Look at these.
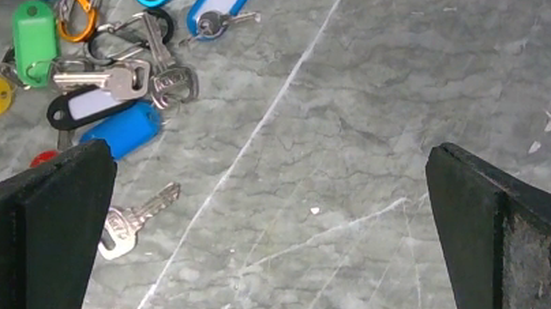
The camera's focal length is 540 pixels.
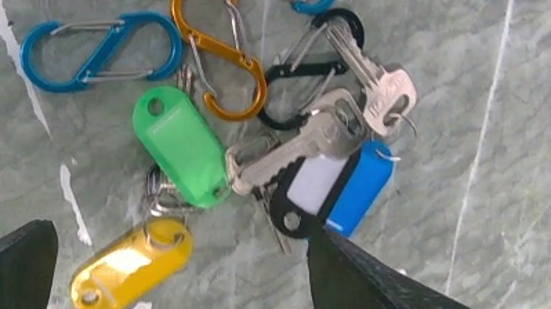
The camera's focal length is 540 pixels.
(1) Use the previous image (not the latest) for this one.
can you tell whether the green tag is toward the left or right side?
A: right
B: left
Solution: B
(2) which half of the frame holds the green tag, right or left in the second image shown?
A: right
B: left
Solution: B
